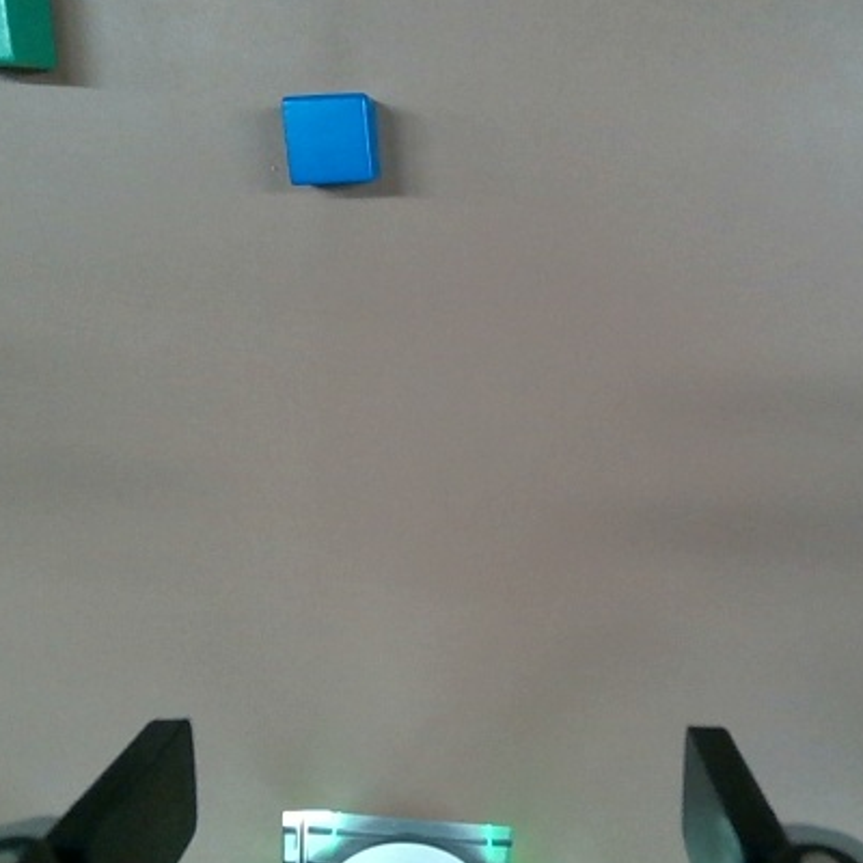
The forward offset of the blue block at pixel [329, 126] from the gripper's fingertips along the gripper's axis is 34.9 centimetres.
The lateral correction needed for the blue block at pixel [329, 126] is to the left.
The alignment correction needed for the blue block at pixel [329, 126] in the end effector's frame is 8.8 centimetres left and 20.5 centimetres up.
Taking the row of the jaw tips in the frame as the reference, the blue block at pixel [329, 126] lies above it.
